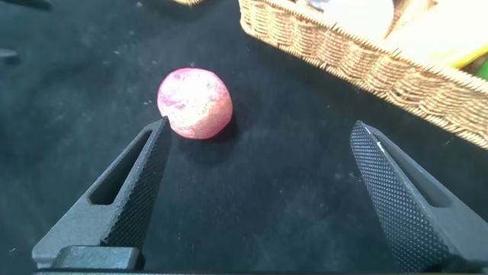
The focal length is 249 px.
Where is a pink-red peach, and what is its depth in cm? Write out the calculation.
Location: (194, 103)
Edge pixels: (167, 75), (221, 129)
Size in the image = sqrt((221 - 167)^2 + (129 - 75)^2) = 76 px
Actual size ≈ 7.2 cm
Distance from the camera = focal length * actual size / size in the image = 249 * 7.2 / 76 = 23.6 cm
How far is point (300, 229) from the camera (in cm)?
22.4
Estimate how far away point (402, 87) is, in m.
0.228
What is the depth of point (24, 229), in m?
0.273
